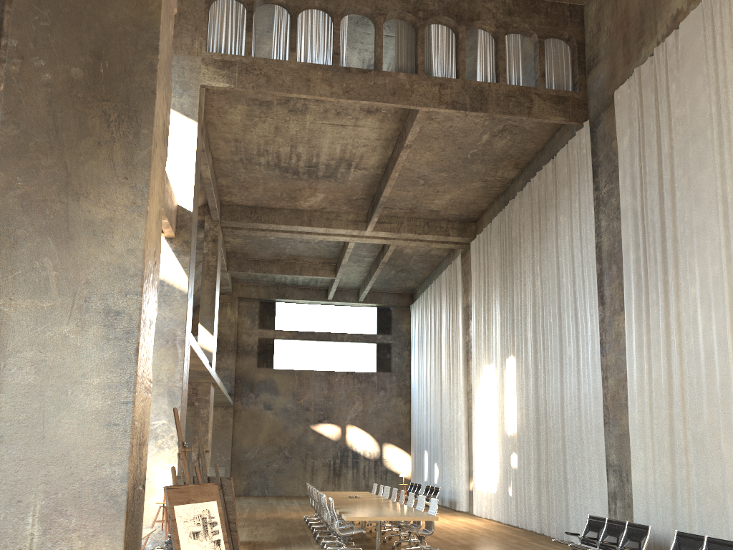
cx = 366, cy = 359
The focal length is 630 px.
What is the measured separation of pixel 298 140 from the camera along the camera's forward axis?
15353 millimetres

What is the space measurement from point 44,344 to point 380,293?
82.4 ft

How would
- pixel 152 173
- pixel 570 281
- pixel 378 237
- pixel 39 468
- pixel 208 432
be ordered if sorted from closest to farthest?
pixel 39 468 → pixel 152 173 → pixel 570 281 → pixel 208 432 → pixel 378 237

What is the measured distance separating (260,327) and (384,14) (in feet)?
56.7

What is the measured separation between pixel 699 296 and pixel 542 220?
6.18 meters

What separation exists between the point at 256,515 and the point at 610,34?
49.1 ft

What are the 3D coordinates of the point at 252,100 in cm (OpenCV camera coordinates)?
(-248, -562, 1364)

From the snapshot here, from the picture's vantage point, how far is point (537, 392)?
1493cm

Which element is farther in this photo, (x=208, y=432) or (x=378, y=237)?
(x=378, y=237)

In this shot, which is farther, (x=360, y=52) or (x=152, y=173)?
(x=360, y=52)

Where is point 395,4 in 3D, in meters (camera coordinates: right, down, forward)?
(0.60, -7.35, 13.01)

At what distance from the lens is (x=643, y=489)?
34.6ft

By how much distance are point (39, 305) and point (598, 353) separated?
10.4m

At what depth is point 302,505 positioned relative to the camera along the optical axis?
73.8 ft

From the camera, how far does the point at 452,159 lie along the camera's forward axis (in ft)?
53.1

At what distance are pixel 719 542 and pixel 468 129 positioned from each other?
34.5ft

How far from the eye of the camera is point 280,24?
42.3 feet

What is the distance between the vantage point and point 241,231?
65.9 feet

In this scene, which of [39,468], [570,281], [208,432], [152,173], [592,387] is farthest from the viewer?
[208,432]

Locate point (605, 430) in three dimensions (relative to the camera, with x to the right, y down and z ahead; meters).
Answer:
(4.62, 1.35, 12.14)

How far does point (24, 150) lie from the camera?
182 inches

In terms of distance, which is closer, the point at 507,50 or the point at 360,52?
the point at 507,50

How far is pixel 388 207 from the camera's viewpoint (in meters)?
19.3
